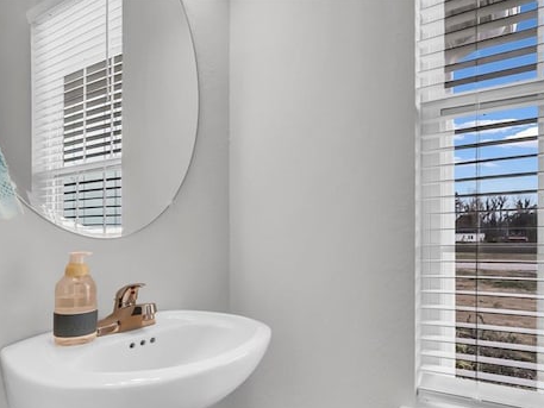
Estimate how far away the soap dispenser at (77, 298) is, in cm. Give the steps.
Endpoints: (75, 252), (75, 344)
Actual size ≈ 19.2 cm
Size in pixels = 344 − 252 = 92 px
Focal length ≈ 400 px
Depth = focal length × actual size / size in pixels = 400 × 19.2 / 92 = 83.5 cm
